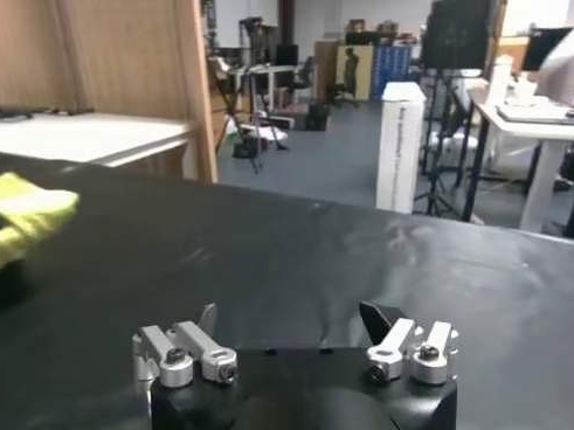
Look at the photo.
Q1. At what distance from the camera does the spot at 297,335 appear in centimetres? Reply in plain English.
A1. I'd say 33.6 centimetres.

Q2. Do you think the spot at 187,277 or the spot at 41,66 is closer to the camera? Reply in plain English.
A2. The spot at 187,277.

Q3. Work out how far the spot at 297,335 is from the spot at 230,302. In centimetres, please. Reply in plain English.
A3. Estimated: 8.0 centimetres.

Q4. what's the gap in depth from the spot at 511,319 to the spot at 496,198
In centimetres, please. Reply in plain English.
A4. Close to 250.2 centimetres.

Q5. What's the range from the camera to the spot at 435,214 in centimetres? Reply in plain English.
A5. I'd estimate 231.3 centimetres.

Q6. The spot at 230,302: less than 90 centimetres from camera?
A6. Yep

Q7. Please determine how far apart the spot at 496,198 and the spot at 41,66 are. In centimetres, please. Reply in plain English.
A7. My estimate is 302.3 centimetres.

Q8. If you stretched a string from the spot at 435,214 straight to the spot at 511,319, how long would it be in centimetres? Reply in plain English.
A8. The distance is about 206.6 centimetres.

